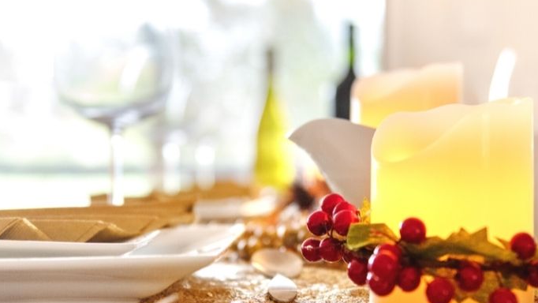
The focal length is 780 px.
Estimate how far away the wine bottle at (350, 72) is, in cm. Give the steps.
Edge pixels: (354, 25), (340, 118)
Actual span ≈ 21.7 cm
Apparent span = √((354 − 340)² + (118 − 25)²) = 94 px
Distance from the camera = focal length × actual span / apparent span = 780 × 21.7 / 94 = 180.1 cm
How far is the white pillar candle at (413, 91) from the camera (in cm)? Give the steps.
Edge pixels: (350, 105), (463, 82)
Actual span ≈ 10.4 cm
Apparent span = √((463 − 350)² + (105 − 82)²) = 115 px
Distance from the camera = focal length × actual span / apparent span = 780 × 10.4 / 115 = 70.5 cm
